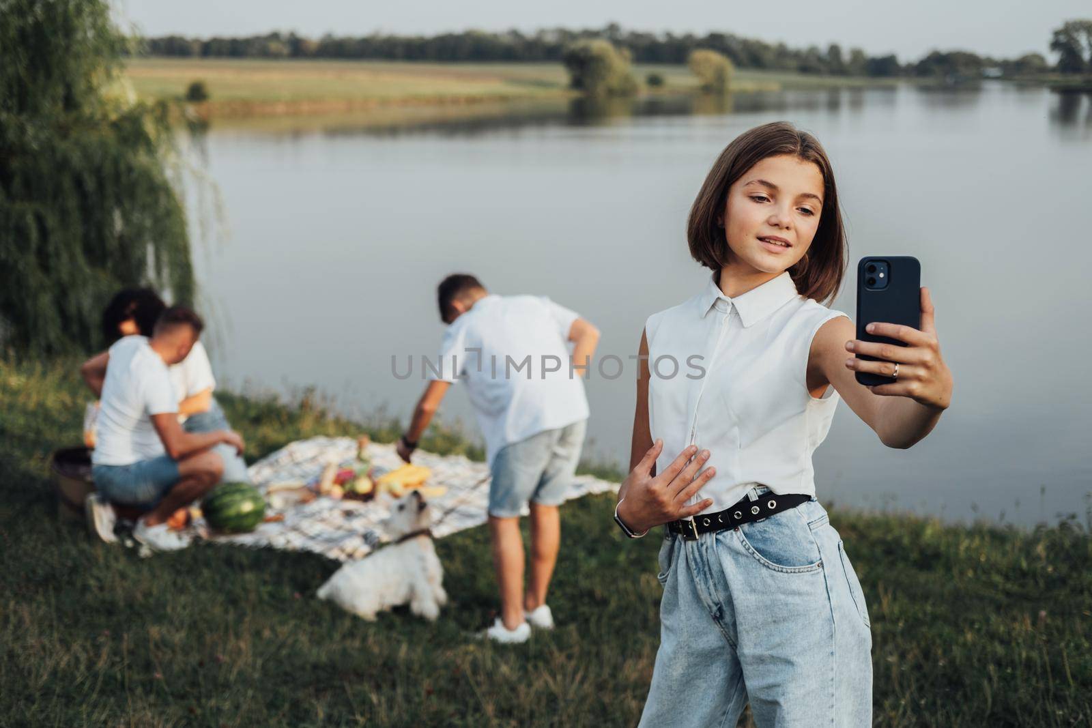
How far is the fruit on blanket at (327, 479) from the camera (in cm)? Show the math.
Opposite edges: (330, 462), (326, 495)
Actual size: about 25.1 cm
Size in pixels = sqrt((330 - 326)^2 + (495 - 462)^2) = 33 px
Focal length: about 960 px
Distance from the camera = focal length * actual size / size in pixels = 960 * 25.1 / 33 = 730.2 cm
